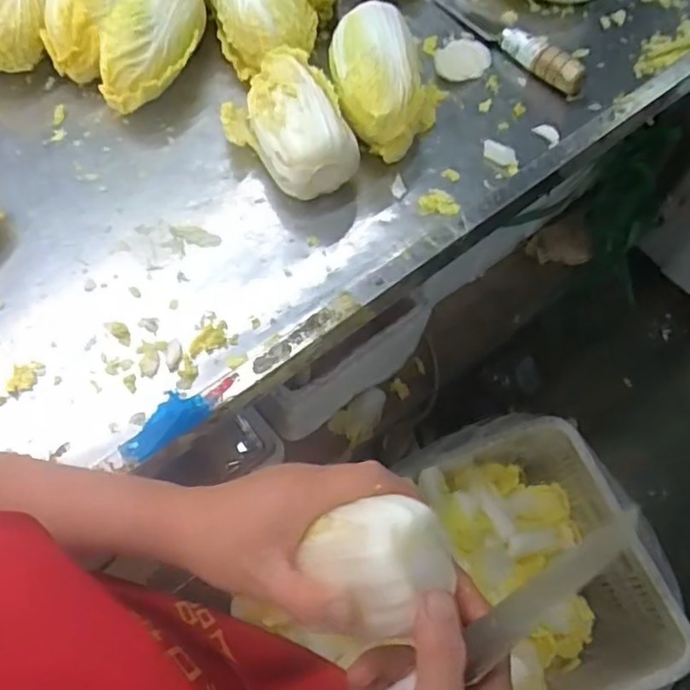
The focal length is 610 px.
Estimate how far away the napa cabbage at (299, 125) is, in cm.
55.1
